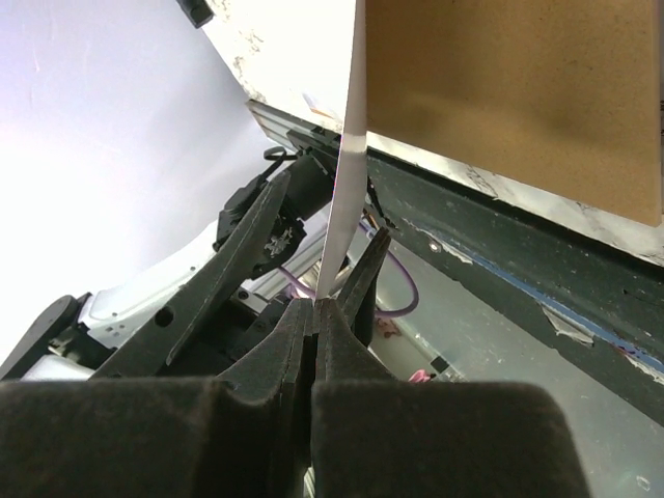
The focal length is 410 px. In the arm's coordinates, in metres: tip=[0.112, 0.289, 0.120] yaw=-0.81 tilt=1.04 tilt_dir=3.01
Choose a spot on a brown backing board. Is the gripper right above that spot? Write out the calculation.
Brown backing board: at (535, 92)
Going straight down, the gripper lands at: (527, 141)
Offset right in the image ≈ -0.010 m
Offset up in the image ≈ 0.021 m
Image right, in the arm's axes = (cos(yaw), sin(yaw)) = (cos(-0.81), sin(-0.81)) = (0.689, -0.724)
Image up, in the arm's axes = (-sin(yaw), cos(yaw)) = (0.724, 0.689)
Move = offset right × image right + offset up × image up = -0.010 × (0.689, -0.724) + 0.021 × (0.724, 0.689) = (0.008, 0.022) m
Target = tip + move = (0.112, 0.289) + (0.008, 0.022) = (0.120, 0.311) m
Distance to move = √(0.008² + 0.022²) = 0.023 m
Lined up (within 0.02 m)? 0.023 ≥ 0.02, so no
